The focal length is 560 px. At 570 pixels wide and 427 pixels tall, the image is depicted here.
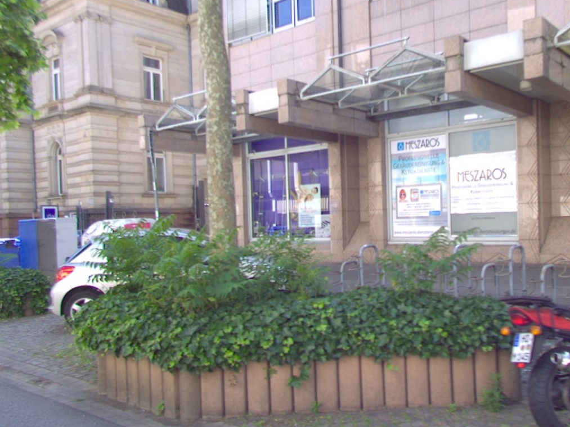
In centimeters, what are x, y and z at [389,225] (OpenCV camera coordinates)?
(271, 29, 1419)

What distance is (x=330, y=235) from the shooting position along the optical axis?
1613cm

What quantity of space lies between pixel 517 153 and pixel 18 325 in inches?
398

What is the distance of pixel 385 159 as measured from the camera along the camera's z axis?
14188 mm

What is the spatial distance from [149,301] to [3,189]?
28.2 metres

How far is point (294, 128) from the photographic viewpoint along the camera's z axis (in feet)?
45.6

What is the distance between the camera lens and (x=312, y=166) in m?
16.9

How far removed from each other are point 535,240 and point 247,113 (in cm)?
689

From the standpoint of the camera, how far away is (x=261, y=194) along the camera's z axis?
18.4m

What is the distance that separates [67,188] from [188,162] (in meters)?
5.92

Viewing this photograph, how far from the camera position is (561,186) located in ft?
38.0

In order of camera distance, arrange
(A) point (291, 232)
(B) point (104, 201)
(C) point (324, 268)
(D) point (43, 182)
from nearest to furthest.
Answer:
(C) point (324, 268), (A) point (291, 232), (B) point (104, 201), (D) point (43, 182)

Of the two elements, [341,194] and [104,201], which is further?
[104,201]

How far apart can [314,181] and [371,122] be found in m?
3.35

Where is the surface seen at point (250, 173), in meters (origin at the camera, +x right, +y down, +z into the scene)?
(-1.02, -1.23, 18.10)

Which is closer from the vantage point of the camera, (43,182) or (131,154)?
(131,154)

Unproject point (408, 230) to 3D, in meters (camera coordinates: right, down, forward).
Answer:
(3.13, 0.40, 13.82)

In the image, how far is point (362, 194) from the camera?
610 inches

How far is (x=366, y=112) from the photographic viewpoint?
13.8 m

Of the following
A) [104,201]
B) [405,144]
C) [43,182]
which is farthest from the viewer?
[43,182]

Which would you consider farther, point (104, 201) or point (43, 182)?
point (43, 182)

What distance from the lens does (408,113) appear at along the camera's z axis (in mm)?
13216

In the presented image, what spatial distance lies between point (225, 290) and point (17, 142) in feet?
95.9
